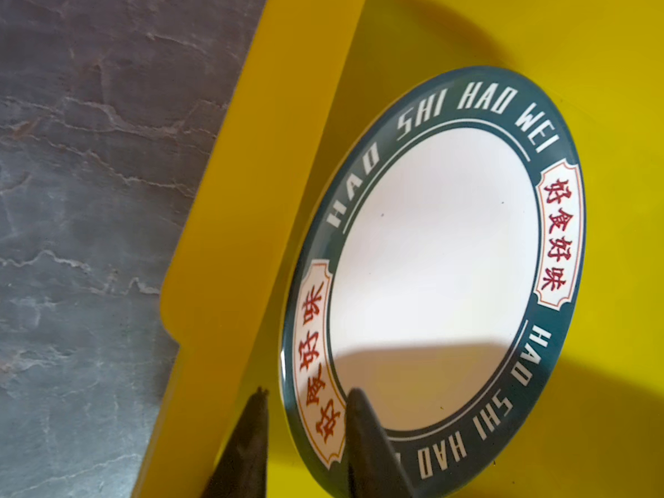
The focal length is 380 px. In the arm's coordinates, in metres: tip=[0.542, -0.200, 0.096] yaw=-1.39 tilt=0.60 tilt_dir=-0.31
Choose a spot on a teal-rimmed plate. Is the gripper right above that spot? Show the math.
Teal-rimmed plate: pixel (430, 271)
Where the gripper would land: (285, 386)
Error right in the image ~ 0.073 m
Error up in the image ~ 0.025 m
Image right, in the arm's axes = (cos(yaw), sin(yaw)) = (cos(-1.39), sin(-1.39)) = (0.180, -0.984)
Image up, in the arm's axes = (-sin(yaw), cos(yaw)) = (0.984, 0.180)
Move = error right * image right + error up * image up = 0.073 * (0.180, -0.984) + 0.025 * (0.984, 0.180) = (0.038, -0.067) m
Goal = tip + move = (0.542, -0.200) + (0.038, -0.067) = (0.580, -0.267) m
Length of the move = sqrt(0.038**2 + (-0.067)**2) = 0.077 m
Lined up (within 0.02 m)? 0.077 >= 0.02, so no
